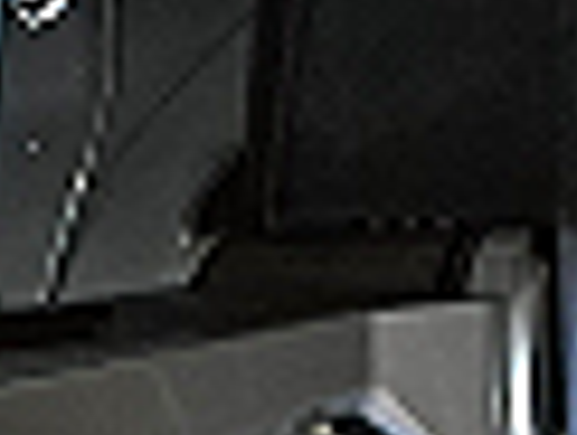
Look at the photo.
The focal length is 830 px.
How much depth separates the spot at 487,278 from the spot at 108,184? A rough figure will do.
Looks like 21 centimeters.
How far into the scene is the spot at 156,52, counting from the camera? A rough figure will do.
54 centimeters.
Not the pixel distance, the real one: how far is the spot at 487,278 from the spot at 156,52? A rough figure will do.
Looks like 30 centimeters.
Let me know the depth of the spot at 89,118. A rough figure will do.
Depth: 56 centimeters.
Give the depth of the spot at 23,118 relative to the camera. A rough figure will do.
Depth: 59 centimeters.
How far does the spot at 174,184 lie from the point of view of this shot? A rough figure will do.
Somewhere near 52 centimeters.
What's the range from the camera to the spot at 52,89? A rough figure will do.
It's 58 centimeters away.
